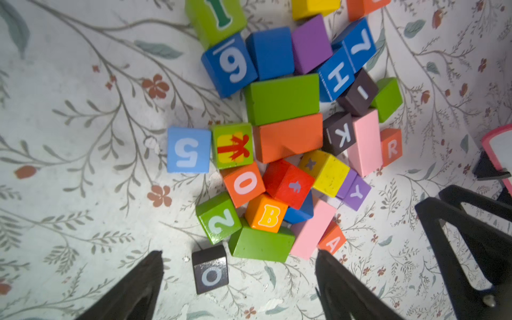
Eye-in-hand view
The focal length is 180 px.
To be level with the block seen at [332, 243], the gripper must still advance 74 millimeters.
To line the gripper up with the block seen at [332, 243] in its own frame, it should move 98 millimeters to the right and 78 millimeters down.
